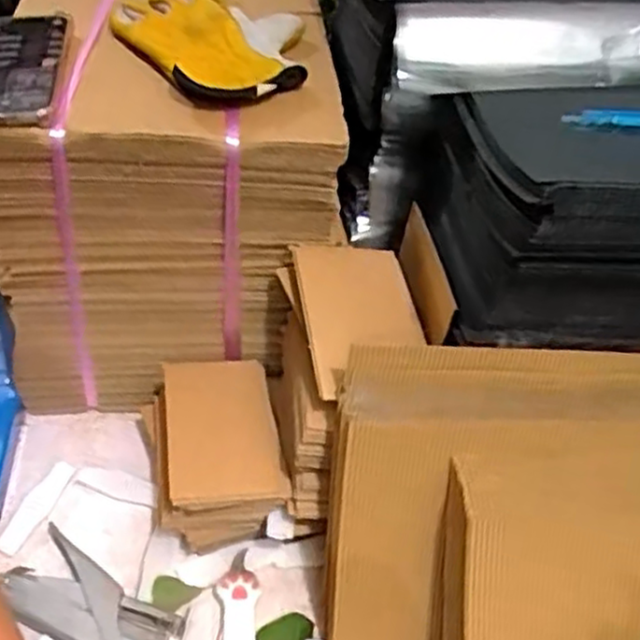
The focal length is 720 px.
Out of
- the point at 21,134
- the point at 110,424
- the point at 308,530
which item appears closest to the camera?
the point at 21,134

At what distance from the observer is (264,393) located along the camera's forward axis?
65.9cm

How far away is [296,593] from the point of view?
1.913 ft

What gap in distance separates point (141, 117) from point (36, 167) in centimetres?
9.9

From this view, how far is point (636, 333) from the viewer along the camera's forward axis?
1.661ft

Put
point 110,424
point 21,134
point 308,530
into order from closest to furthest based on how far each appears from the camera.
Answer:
point 21,134, point 308,530, point 110,424

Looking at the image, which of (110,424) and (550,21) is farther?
(110,424)

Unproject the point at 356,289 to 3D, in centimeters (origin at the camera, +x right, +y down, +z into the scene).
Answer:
(3.1, -2.6, 62.1)

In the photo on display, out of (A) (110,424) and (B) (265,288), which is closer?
(B) (265,288)

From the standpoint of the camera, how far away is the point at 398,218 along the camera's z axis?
0.697 meters

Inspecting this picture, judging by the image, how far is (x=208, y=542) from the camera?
0.578 metres

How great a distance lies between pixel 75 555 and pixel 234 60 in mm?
410

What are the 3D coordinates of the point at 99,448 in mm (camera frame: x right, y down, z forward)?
(-209, 122, 671)

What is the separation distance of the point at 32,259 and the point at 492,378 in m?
0.365

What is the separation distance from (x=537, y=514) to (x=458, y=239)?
0.732 ft

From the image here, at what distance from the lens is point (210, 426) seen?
67.6 cm

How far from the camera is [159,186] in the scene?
1.802 feet

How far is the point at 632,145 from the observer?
520mm

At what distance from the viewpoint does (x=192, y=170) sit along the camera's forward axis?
21.35 inches

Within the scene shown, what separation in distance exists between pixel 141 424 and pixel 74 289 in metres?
0.159

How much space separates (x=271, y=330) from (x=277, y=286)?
50mm

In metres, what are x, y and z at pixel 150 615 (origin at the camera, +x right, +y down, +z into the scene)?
(-0.128, 0.224, 0.535)

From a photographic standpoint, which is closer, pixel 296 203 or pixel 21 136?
pixel 21 136
